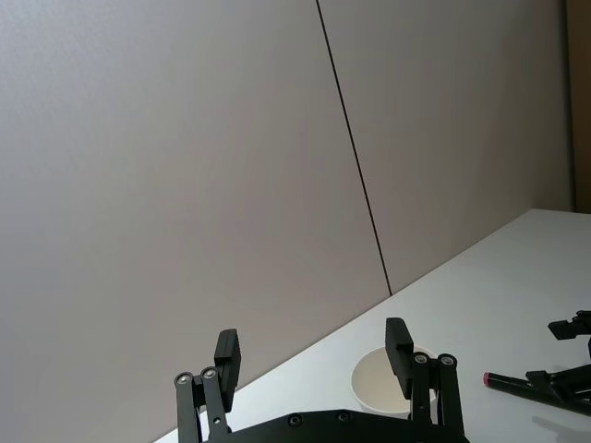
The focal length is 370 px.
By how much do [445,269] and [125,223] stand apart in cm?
54.3

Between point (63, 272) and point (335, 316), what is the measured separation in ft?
1.283

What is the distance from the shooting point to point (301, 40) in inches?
20.05

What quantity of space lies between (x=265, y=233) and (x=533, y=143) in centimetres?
62.4

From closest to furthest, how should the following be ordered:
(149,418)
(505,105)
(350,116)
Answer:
(149,418) < (350,116) < (505,105)

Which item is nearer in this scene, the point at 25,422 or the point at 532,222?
the point at 25,422

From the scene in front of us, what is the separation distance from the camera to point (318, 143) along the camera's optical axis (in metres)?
0.541

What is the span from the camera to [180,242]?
0.468 m

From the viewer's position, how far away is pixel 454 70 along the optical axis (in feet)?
2.098

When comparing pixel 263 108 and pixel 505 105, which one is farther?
pixel 505 105

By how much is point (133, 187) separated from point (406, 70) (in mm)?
457

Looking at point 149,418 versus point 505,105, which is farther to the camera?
point 505,105

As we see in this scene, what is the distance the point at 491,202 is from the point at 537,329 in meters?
0.327

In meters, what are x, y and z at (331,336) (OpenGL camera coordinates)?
(0.055, -0.193, -0.584)

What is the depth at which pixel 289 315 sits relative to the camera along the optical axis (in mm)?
555

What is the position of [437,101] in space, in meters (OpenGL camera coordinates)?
(0.245, 0.199, -0.632)

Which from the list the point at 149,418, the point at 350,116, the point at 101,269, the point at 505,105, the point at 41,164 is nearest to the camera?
the point at 41,164

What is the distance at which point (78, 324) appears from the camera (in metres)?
0.425

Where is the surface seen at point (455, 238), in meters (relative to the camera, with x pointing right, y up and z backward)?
(0.307, -0.043, -0.701)

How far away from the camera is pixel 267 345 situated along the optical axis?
0.545m

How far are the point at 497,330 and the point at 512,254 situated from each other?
0.735ft

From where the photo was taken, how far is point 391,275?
64.0cm

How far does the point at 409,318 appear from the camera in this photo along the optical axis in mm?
568
